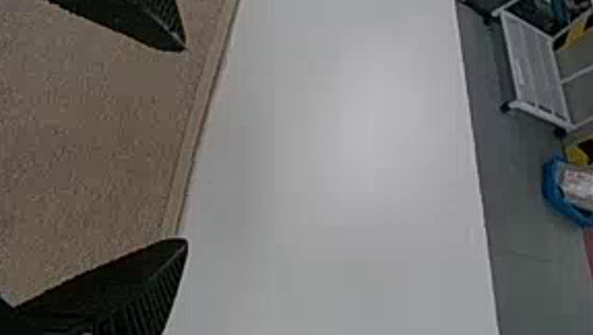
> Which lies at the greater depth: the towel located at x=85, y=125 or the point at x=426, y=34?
Between the towel located at x=85, y=125 and the point at x=426, y=34, the one lying at greater depth is the point at x=426, y=34.
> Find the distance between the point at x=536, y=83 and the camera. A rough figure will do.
The photo places the point at x=536, y=83 at a depth of 1985 mm.
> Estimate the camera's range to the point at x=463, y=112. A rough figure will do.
Along the camera's viewing axis, the point at x=463, y=112 is 455 mm out.
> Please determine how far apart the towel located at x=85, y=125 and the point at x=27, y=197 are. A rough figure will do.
The real-world distance between the towel located at x=85, y=125 and the point at x=27, y=197 is approximately 50 mm.
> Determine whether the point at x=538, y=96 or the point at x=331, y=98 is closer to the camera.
Depth-wise, of the point at x=538, y=96 and the point at x=331, y=98, the nearer is the point at x=331, y=98.
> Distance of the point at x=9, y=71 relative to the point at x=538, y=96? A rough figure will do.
The estimated distance from the point at x=9, y=71 to the point at x=538, y=96 is 2136 mm.
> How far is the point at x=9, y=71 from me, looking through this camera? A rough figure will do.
The point at x=9, y=71 appears at a camera distance of 267 mm.
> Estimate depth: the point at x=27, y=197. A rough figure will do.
The z-distance from the camera to the point at x=27, y=197 is 250 mm.
